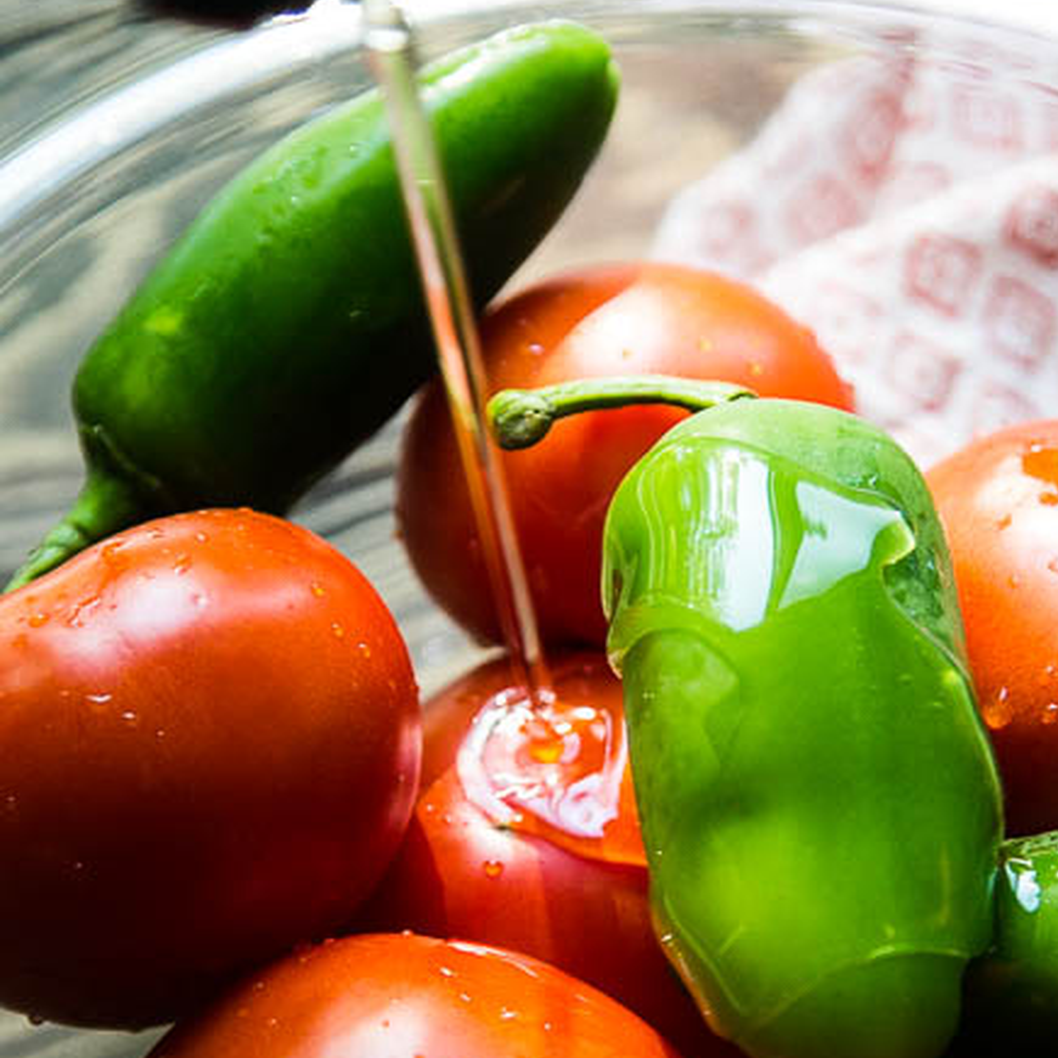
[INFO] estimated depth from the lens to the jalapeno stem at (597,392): 391 millimetres
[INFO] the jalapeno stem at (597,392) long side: 28 millimetres
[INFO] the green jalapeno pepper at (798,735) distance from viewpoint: 350 millimetres
